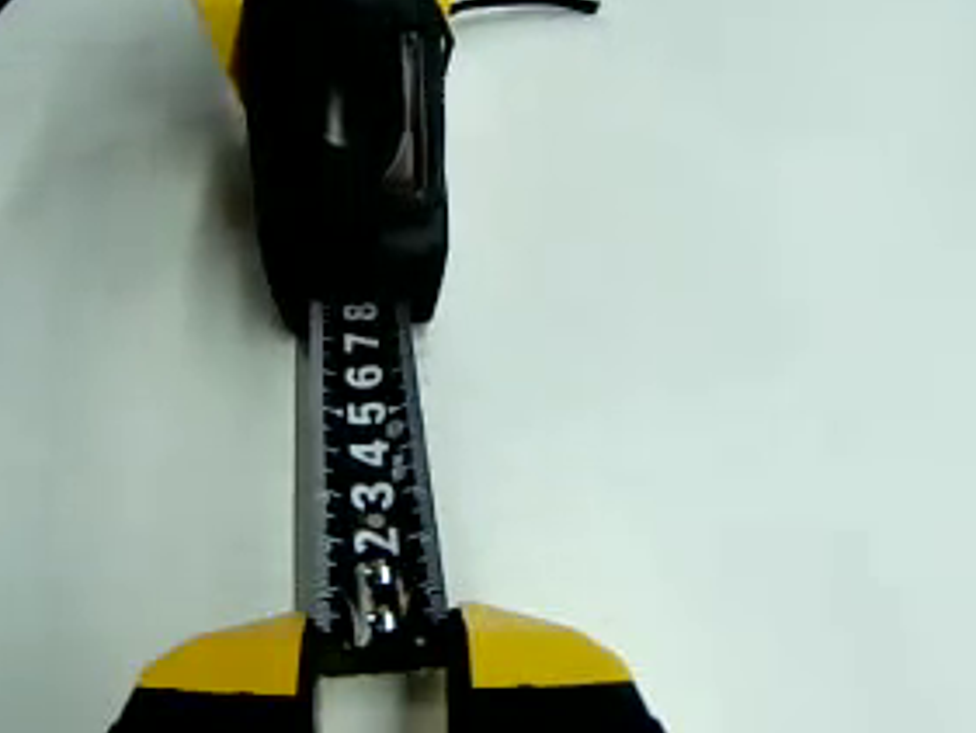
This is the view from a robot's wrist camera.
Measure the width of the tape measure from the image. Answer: Roughly 0.9 in.
